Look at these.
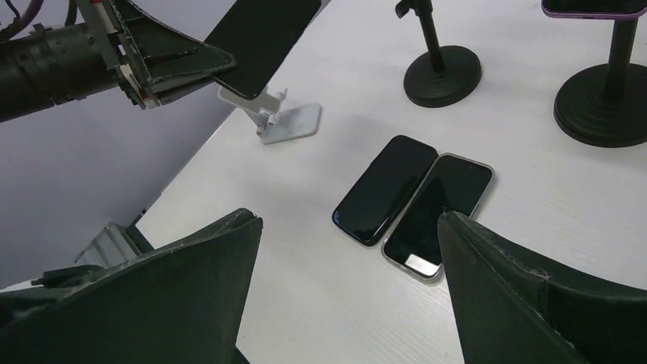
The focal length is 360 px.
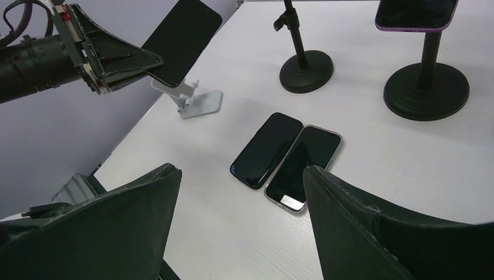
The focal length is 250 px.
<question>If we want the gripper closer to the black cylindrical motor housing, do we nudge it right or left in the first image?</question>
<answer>left</answer>
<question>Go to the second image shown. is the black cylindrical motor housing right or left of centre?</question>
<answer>left</answer>
